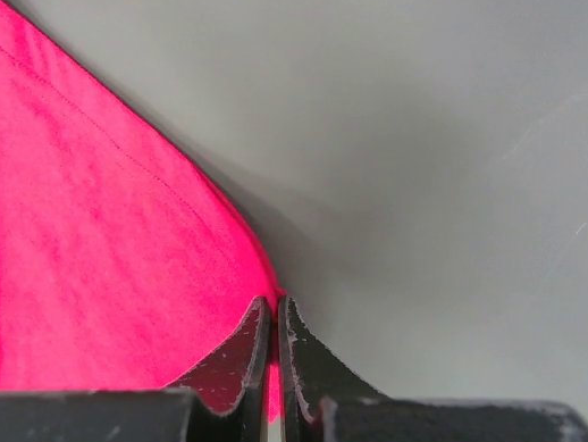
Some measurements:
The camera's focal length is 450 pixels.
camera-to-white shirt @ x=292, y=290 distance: Can't see any white shirt
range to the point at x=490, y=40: 137mm
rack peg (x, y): No rack peg in this image
